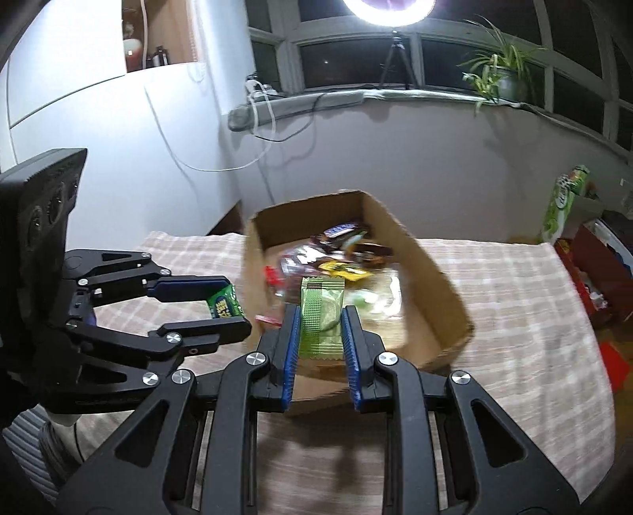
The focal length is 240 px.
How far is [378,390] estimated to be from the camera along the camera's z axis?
69 millimetres

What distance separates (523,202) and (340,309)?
801 millimetres

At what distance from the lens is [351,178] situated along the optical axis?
696mm

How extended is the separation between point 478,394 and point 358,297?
0.152 m

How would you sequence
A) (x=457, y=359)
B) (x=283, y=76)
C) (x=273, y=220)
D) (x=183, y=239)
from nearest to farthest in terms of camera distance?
(x=457, y=359)
(x=273, y=220)
(x=183, y=239)
(x=283, y=76)

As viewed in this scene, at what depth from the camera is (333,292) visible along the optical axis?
0.142 metres

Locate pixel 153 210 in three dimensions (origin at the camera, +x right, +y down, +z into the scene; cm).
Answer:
(-39.5, -9.5, 48.3)

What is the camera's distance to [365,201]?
33.8 cm

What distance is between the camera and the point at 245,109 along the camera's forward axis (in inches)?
24.63

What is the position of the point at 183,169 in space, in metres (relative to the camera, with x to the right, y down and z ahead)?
(-0.364, -0.219, 0.564)

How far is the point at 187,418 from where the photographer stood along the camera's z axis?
52 mm

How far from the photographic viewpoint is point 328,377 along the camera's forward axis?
7.51 inches

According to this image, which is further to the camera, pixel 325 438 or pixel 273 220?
pixel 273 220

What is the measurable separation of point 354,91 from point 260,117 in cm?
28.2

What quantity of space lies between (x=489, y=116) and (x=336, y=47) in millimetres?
1009

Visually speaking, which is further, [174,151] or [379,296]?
[174,151]

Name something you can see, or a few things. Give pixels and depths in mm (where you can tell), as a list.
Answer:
- tripod (396, 45)
- potted plant (498, 75)
- box (431, 269): 209 mm
- light green wafer packet (320, 317): 132 mm

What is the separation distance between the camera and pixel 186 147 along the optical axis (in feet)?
1.826
